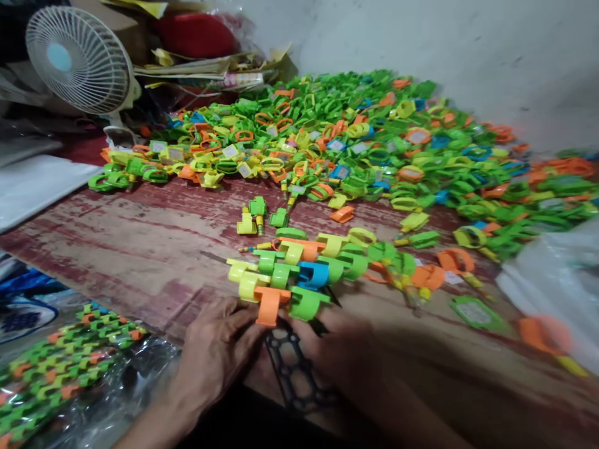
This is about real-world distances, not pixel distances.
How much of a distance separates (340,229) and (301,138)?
398 mm

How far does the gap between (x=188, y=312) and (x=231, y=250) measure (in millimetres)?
134

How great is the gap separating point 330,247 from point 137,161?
46.9 cm

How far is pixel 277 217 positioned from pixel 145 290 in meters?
0.267

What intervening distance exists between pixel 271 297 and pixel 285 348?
0.455ft

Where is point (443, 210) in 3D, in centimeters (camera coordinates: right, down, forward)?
(36.0, -4.7, 60.4)

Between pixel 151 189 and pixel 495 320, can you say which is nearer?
pixel 495 320

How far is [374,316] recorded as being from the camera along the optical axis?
1.013 ft

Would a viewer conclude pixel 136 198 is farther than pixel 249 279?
Yes

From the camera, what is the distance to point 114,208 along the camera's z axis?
12.72 inches

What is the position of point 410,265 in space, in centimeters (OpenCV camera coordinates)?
(17.3, 8.9, 36.6)

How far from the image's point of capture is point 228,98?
0.705 m

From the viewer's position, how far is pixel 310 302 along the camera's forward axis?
0.178 meters

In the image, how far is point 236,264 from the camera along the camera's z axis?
0.634ft

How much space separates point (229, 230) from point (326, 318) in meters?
0.247

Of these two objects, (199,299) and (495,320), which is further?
(495,320)

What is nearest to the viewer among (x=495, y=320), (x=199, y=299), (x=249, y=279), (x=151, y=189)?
(x=249, y=279)

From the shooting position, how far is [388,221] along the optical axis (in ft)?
1.671

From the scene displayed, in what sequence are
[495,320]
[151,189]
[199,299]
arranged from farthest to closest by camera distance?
[151,189] → [495,320] → [199,299]

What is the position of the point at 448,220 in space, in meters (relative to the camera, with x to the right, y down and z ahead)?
(0.353, -0.014, 0.576)

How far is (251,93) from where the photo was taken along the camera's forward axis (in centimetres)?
68.0

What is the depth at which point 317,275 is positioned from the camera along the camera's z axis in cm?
20.2

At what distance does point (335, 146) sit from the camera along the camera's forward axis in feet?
1.912
